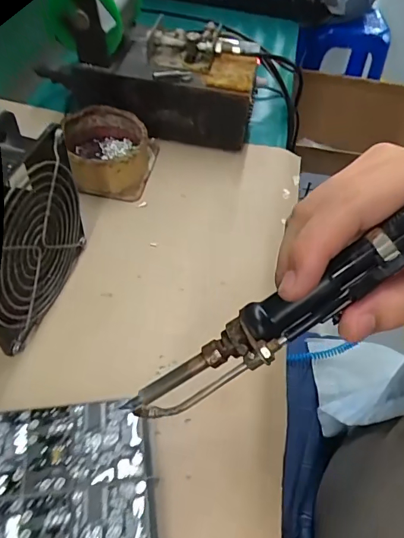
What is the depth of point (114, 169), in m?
0.40
